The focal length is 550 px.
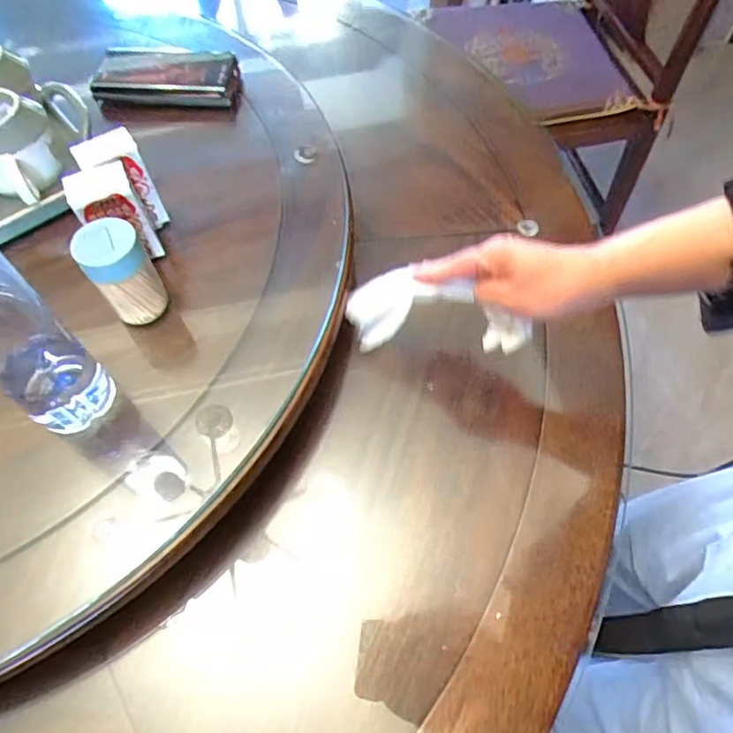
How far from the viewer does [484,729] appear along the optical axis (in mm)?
404

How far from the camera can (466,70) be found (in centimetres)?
87.0

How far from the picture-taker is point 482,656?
1.403ft

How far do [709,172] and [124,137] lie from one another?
1874 millimetres

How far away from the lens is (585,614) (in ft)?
1.458

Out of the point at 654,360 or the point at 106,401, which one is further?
the point at 654,360

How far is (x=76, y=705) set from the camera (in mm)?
421

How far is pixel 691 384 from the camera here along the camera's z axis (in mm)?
1343

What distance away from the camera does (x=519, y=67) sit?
122.7 centimetres

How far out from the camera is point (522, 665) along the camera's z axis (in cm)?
42.6

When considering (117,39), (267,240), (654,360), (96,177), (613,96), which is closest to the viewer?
(96,177)

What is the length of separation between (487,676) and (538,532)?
0.123 metres

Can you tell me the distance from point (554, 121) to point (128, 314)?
1.048 metres

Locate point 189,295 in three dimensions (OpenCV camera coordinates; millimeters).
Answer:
(-180, -72, 560)

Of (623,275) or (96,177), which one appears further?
(96,177)

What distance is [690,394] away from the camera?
1.356 meters

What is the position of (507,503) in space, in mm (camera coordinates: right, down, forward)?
(126, 123, 493)

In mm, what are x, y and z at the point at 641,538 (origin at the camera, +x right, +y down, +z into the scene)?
(306, 191, 613)

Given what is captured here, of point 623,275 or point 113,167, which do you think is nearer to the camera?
point 623,275

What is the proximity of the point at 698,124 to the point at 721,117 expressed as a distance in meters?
0.094

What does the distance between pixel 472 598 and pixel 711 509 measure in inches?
10.06

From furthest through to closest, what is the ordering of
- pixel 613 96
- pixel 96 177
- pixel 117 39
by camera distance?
pixel 613 96 > pixel 117 39 > pixel 96 177

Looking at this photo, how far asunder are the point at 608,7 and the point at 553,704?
1.471 meters
